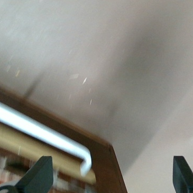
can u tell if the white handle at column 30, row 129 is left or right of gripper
left

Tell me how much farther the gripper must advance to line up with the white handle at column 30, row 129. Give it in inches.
3.8

